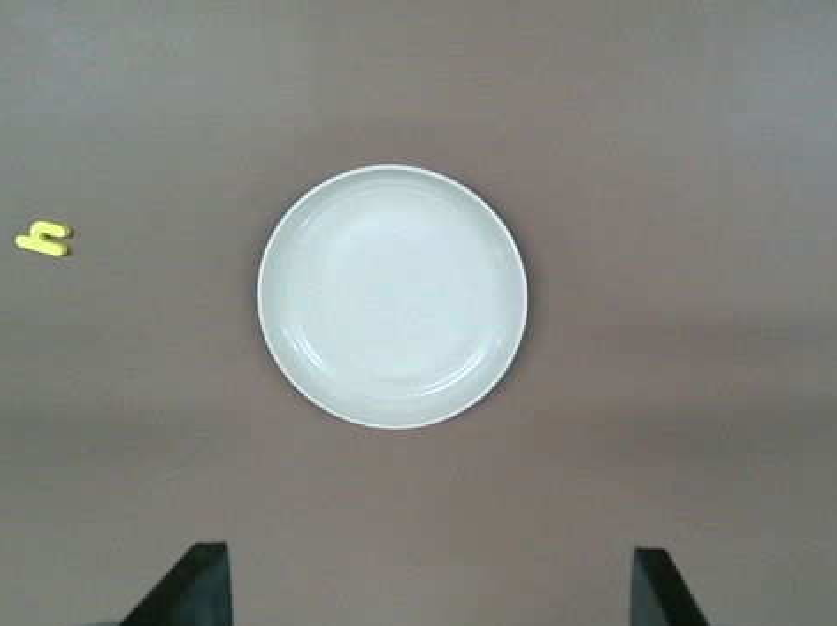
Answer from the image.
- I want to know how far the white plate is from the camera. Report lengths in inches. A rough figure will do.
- About 21 in from the camera.
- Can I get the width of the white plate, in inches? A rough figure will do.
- Maybe 8 in.
